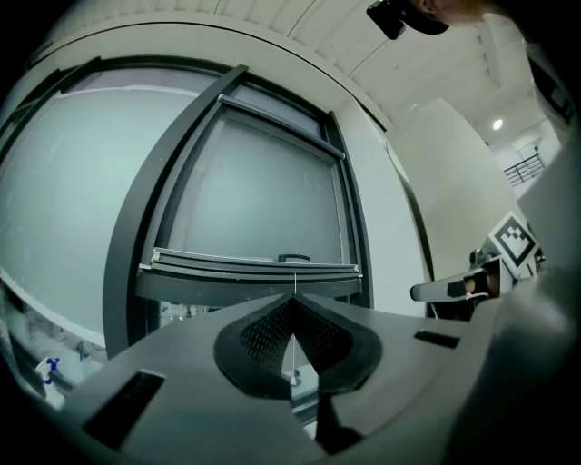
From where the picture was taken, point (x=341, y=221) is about 29.4 in away.
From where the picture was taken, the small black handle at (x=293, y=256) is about 20.1 in away.
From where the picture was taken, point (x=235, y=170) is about 20.7 in away.
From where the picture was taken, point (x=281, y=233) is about 21.9 in away.
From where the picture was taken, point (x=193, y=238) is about 15.2 in away.
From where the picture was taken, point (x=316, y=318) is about 3.1 in away.
